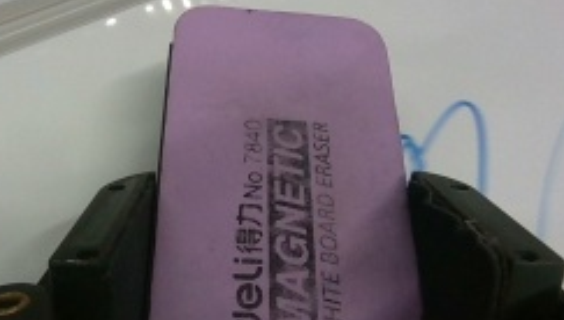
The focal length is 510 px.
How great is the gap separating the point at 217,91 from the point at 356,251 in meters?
0.040

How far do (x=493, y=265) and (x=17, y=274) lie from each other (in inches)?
3.92

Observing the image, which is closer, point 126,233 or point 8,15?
point 126,233

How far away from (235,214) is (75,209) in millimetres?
55

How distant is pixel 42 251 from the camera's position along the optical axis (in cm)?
11.4

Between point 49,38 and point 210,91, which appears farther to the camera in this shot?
point 49,38

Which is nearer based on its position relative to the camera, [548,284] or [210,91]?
[548,284]

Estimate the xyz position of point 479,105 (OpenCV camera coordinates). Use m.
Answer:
(0.059, -0.016, 0.159)

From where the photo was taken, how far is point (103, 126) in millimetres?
134

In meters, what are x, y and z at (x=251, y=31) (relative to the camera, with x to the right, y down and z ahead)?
(-0.007, -0.027, 0.108)

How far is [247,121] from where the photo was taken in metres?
0.096

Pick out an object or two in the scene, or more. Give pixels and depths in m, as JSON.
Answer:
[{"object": "purple eraser", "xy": [282, 253], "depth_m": 0.084}]

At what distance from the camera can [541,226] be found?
14.1 centimetres

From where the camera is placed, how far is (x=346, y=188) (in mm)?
93

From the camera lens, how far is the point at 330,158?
9.5 cm

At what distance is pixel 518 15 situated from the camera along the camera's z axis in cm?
18.2

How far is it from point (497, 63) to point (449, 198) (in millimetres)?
99

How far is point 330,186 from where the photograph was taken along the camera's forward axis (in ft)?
0.303
